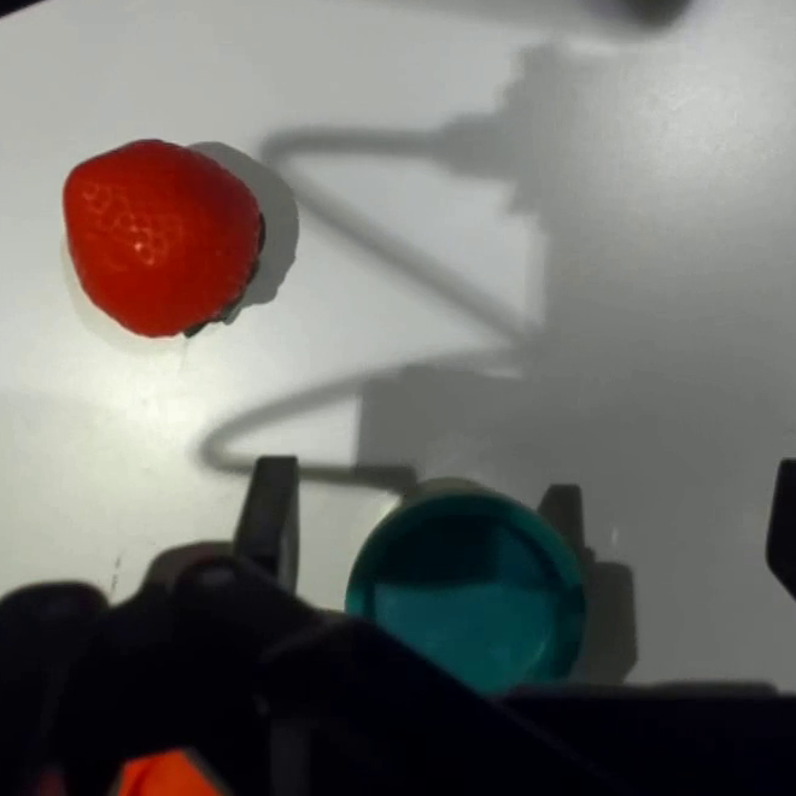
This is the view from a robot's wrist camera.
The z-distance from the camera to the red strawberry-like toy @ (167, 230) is nineteen centimetres.
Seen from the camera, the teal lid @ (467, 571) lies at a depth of nineteen centimetres.
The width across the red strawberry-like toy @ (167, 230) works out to four centimetres.
